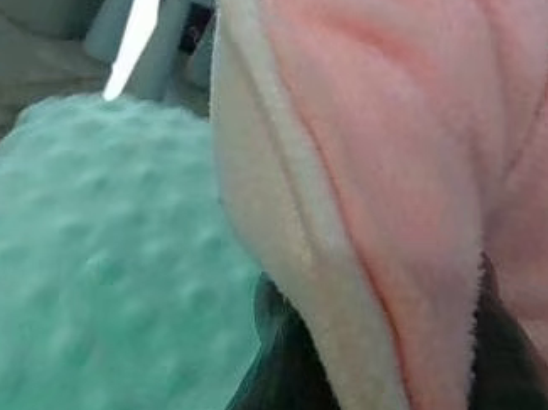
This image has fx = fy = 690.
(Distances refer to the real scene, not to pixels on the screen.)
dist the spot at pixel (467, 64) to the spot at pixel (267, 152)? 29 millimetres
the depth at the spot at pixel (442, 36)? 78 millimetres
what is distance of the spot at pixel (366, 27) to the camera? 74 millimetres
